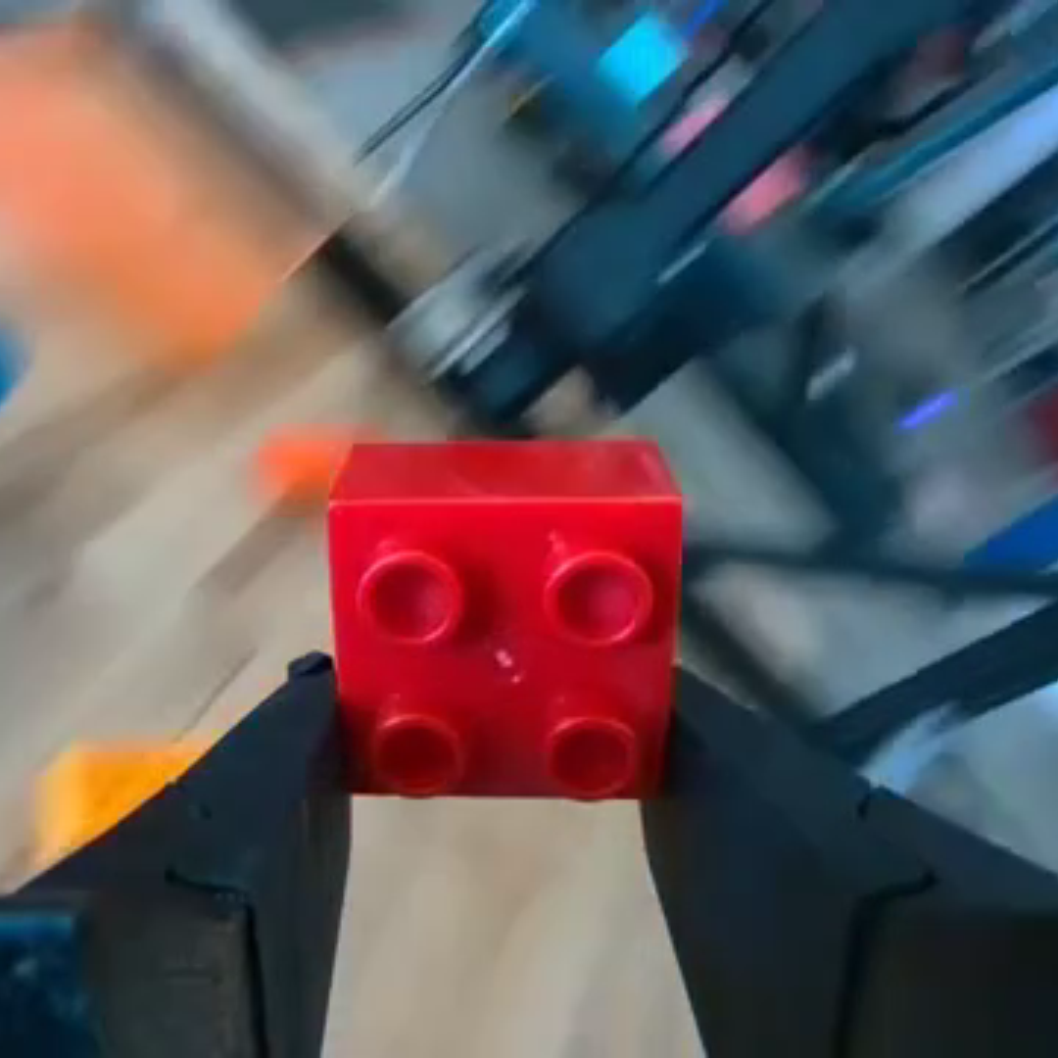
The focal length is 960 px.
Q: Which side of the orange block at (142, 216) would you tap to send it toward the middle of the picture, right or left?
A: Left.
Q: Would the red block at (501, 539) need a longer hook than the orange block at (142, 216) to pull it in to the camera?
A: No.
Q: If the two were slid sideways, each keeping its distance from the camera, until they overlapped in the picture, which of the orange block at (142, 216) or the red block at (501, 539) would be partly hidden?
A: The orange block.
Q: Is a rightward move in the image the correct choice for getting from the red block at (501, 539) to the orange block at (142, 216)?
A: No.
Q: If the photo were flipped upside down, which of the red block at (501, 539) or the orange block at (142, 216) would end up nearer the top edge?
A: The red block.
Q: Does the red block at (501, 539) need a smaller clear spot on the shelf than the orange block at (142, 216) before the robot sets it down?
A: Yes.
